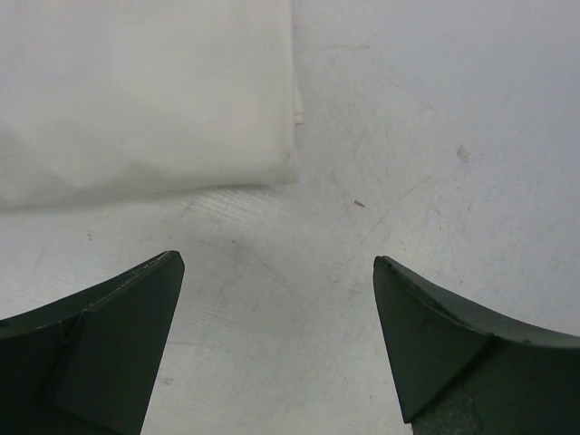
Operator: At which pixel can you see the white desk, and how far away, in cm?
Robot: (x=436, y=137), 36 centimeters
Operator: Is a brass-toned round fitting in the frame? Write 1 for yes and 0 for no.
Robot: 0
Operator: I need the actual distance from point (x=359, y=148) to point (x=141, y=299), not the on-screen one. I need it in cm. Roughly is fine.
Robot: 27 centimeters
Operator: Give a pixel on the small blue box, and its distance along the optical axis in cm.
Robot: I can't see the small blue box here.
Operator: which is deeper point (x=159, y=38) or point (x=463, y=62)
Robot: point (x=463, y=62)
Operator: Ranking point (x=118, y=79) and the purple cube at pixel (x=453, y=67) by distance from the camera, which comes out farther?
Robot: I don't see any purple cube in this image.
